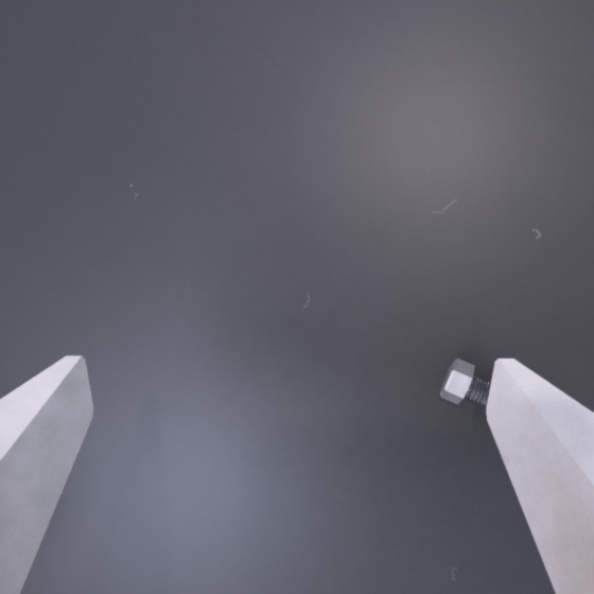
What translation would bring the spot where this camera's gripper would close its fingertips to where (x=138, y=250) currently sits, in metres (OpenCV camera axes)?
(-0.044, -0.032, 0.047)

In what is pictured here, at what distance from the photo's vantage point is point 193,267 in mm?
166

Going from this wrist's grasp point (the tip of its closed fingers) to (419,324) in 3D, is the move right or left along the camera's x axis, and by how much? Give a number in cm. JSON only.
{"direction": "right", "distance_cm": 3.3}

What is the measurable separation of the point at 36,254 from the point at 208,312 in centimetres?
5.7

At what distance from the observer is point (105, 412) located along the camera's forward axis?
172mm

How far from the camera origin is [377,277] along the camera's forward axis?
155mm

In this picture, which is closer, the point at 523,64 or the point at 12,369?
the point at 523,64

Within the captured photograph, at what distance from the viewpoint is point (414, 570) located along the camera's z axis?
0.155 m

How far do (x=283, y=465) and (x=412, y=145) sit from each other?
93 millimetres

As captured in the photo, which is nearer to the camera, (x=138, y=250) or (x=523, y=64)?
(x=523, y=64)

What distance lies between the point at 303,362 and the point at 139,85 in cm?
9.2

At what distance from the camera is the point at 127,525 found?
0.171 meters

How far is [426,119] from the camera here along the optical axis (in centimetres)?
15.2

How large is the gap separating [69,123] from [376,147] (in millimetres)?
91

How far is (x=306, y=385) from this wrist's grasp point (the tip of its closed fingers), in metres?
0.038

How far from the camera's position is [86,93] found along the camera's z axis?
0.171 meters

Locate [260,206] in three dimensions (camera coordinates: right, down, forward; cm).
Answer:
(-1.0, -2.5, 16.1)

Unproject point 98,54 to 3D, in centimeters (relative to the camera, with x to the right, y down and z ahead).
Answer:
(-5.8, -7.1, 17.0)

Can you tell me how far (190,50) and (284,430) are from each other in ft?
0.359

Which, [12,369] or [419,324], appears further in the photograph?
[12,369]

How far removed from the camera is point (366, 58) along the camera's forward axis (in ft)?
0.508

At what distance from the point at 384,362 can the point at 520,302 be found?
3.8 cm

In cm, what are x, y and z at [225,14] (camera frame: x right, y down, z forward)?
(-2.0, -7.8, 16.2)

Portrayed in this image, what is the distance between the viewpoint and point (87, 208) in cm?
17.2
